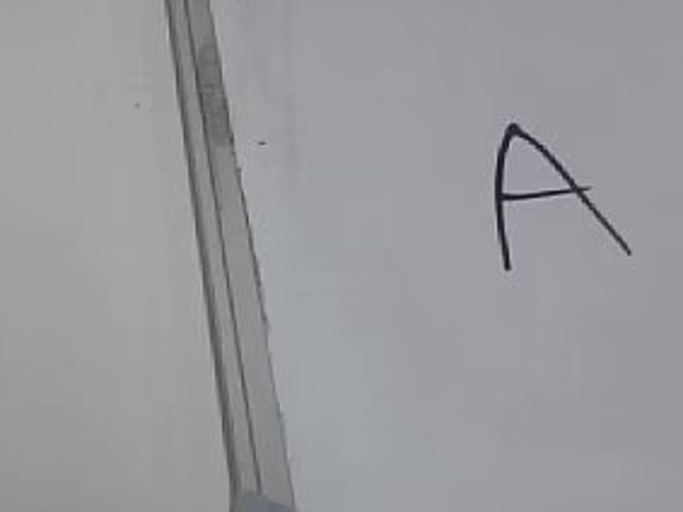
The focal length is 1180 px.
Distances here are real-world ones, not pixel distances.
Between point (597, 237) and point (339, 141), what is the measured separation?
10.7 centimetres

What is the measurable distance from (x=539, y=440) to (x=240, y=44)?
223 mm

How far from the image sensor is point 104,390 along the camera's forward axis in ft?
1.326

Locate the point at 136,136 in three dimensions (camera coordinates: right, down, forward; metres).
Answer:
(-0.084, -0.049, 0.486)

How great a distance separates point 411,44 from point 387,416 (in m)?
0.190

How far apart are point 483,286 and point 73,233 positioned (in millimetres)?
156

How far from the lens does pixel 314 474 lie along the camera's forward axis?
381 millimetres

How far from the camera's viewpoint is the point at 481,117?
0.493 metres

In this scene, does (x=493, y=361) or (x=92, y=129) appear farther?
(x=92, y=129)

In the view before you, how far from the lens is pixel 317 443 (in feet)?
1.276

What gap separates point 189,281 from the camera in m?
0.438

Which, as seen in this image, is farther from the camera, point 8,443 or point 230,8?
point 230,8

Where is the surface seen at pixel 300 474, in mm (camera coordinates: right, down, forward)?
(-13, 71, 381)

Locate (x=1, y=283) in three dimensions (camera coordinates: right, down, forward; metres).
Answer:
(-0.126, 0.010, 0.433)

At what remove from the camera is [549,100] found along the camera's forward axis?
501mm

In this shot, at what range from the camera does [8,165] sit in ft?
1.547

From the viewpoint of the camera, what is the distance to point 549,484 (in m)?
0.384

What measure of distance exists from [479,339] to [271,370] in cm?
7.4

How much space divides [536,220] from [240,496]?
0.530ft

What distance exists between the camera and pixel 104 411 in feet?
1.308
